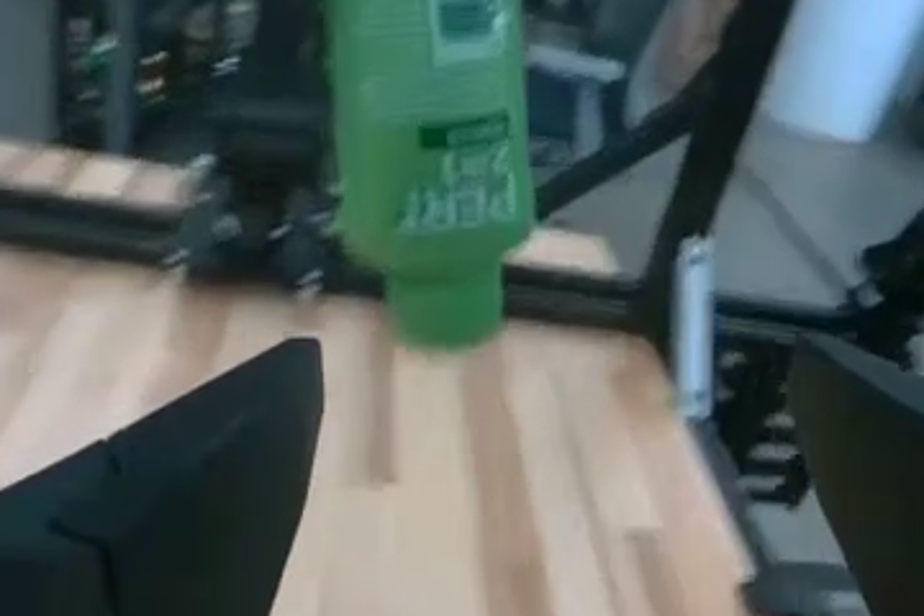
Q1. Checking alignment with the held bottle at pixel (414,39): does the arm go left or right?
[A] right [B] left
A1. B

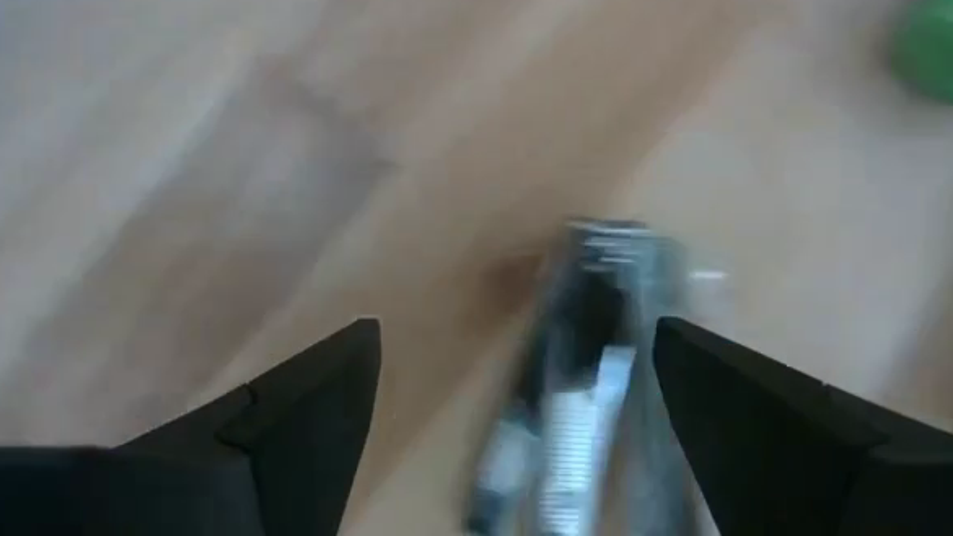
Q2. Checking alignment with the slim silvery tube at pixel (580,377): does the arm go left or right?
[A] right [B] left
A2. A

